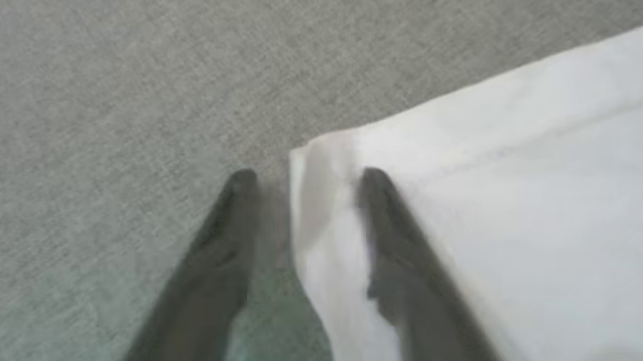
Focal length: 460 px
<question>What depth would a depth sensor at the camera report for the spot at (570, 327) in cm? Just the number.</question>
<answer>9.6</answer>
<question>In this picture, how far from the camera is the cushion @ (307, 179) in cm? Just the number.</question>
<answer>10.5</answer>
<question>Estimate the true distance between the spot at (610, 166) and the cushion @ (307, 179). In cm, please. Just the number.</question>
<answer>6.9</answer>
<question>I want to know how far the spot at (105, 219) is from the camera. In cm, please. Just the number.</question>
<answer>10.4</answer>
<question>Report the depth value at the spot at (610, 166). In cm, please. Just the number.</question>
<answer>10.3</answer>
